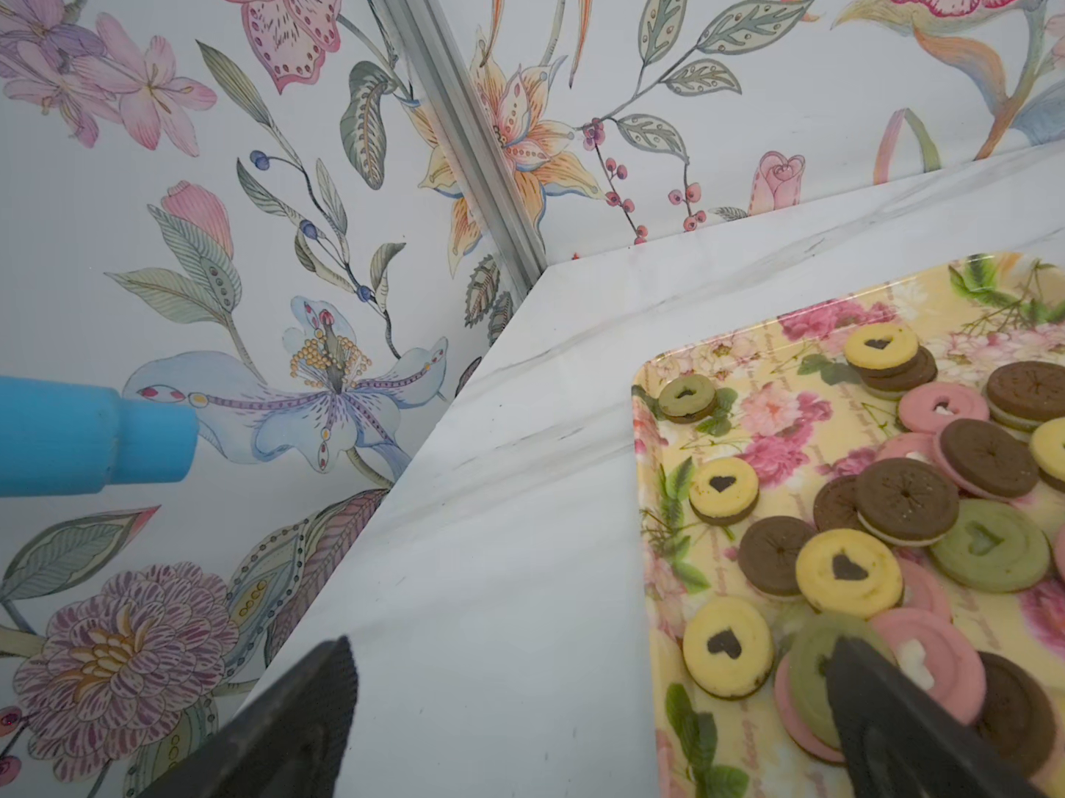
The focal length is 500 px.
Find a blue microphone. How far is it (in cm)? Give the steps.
Location: (33, 432)
Edges: (47, 381), (47, 495)
Apparent size = 495 - 381 = 114 px
True size ≈ 3.2 cm
Depth = focal length * true size / apparent size = 500 * 3.2 / 114 = 14.0 cm
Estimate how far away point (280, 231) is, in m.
0.35
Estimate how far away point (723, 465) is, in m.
0.22
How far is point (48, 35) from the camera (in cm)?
24.8
